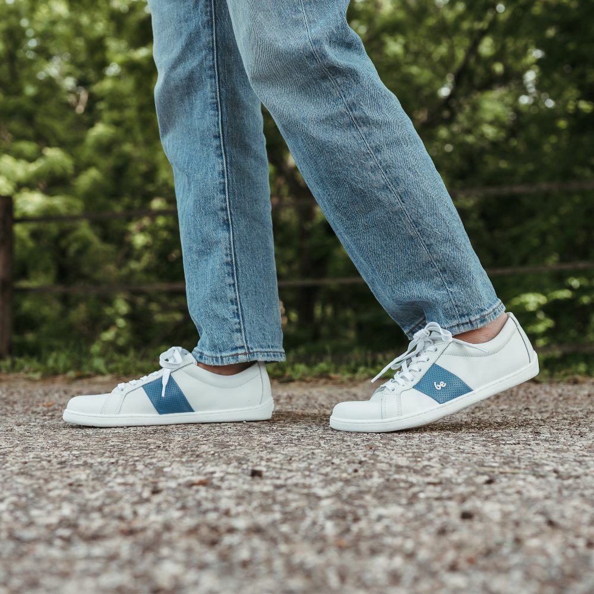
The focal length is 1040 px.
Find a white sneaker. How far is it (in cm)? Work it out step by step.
Position in the image: (177, 396)
Endpoints: (67, 407), (268, 387)
Span in pixels = sqrt((268 - 67)**2 + (407 - 387)**2) = 202 px
Actual span ~ 28.0 cm
Depth = focal length * actual span / span in pixels = 1040 * 28.0 / 202 = 144.2 cm
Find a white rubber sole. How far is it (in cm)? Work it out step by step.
Position in the image: (173, 417)
Endpoints: (66, 421), (271, 412)
Span in pixels = sqrt((271 - 66)**2 + (421 - 412)**2) = 205 px
Actual span ~ 28.3 cm
Depth = focal length * actual span / span in pixels = 1040 * 28.3 / 205 = 143.6 cm
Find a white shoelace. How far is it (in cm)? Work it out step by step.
Position in the image: (417, 355)
Endpoints: (372, 382), (451, 332)
Span in pixels = sqrt((451 - 372)**2 + (382 - 332)**2) = 93 px
Actual span ~ 12.1 cm
Depth = focal length * actual span / span in pixels = 1040 * 12.1 / 93 = 135.3 cm
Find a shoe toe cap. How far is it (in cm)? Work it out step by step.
Position in the image: (358, 410)
Endpoints: (332, 411), (381, 409)
Span in pixels = sqrt((381 - 332)**2 + (411 - 409)**2) = 49 px
Actual span ~ 6.2 cm
Depth = focal length * actual span / span in pixels = 1040 * 6.2 / 49 = 131.6 cm
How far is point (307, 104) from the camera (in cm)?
131.3
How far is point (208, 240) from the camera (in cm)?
143.9
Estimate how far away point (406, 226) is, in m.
1.305
